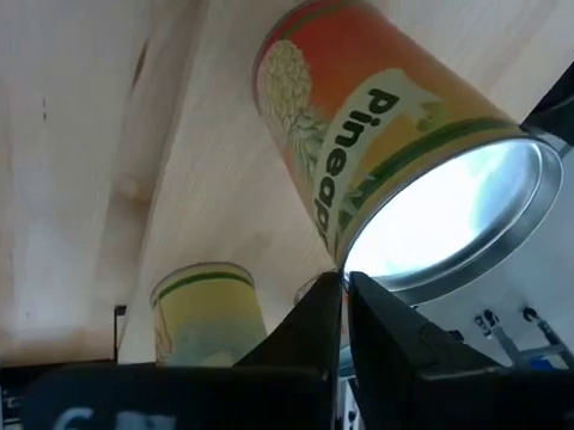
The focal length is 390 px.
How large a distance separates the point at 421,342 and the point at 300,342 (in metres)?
0.02

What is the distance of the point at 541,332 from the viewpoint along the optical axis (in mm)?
3008

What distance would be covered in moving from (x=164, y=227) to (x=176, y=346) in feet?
0.21

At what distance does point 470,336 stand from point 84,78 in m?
3.32

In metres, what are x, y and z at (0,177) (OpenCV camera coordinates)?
(-0.152, -0.020, 0.211)

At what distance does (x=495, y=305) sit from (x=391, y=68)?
10.190 feet

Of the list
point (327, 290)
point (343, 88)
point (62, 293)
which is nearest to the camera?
point (327, 290)

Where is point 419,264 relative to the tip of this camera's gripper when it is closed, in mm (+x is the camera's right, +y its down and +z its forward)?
(33, -2, 30)

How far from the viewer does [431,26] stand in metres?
0.17

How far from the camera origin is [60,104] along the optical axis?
194mm

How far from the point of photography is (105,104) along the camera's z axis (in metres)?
0.20

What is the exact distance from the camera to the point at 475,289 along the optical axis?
2498 mm

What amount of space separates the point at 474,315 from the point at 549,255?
67.9cm

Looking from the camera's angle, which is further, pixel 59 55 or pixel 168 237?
pixel 168 237

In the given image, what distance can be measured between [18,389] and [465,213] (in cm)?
37.5

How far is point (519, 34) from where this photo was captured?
0.18 meters

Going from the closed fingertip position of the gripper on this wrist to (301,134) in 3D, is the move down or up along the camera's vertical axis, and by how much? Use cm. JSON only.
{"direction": "up", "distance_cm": 4.5}

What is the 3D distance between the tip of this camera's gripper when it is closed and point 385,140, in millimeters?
42

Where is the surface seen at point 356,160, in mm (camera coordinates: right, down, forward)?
(18, -14, 101)

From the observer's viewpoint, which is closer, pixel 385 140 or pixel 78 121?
pixel 385 140

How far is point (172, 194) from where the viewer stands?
0.636 ft

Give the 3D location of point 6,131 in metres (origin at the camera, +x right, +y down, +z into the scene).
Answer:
(-0.138, -0.041, 0.196)

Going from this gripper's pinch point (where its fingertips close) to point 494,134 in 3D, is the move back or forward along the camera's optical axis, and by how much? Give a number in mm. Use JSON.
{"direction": "back", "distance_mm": 18}

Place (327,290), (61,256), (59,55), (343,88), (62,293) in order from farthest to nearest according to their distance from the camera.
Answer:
1. (62,293)
2. (61,256)
3. (59,55)
4. (343,88)
5. (327,290)

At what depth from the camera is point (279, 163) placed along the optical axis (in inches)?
7.79

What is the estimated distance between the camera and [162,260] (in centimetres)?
22.5

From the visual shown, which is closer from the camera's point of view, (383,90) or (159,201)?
(383,90)
